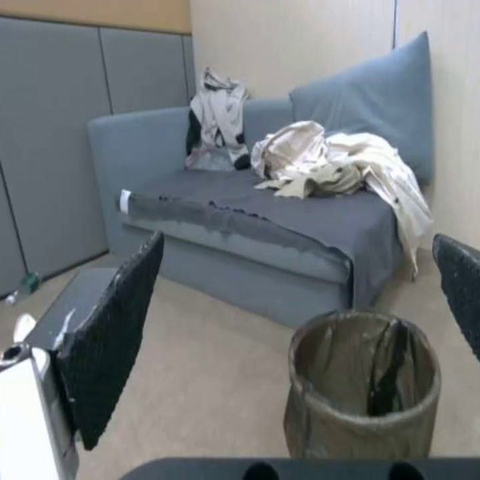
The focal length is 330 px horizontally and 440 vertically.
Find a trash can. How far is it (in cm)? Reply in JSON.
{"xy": [365, 367], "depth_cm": 69.0}
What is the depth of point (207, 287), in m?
1.392
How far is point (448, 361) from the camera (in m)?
0.955
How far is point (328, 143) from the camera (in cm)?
140.1
